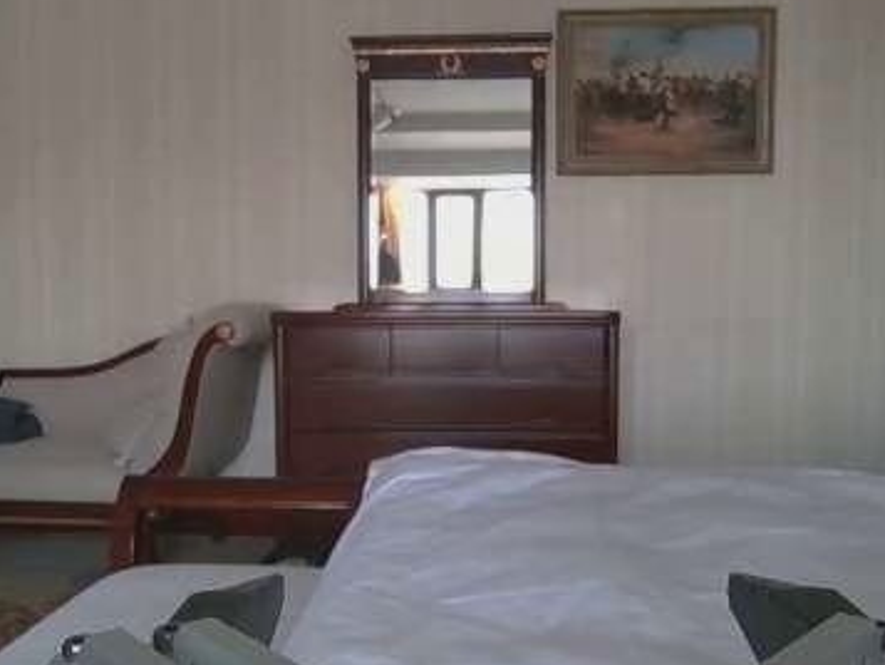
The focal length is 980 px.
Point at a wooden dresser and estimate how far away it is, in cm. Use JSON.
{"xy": [370, 380], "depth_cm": 321.0}
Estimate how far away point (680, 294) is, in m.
3.605
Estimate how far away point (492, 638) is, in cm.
84.7
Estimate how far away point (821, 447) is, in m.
3.617
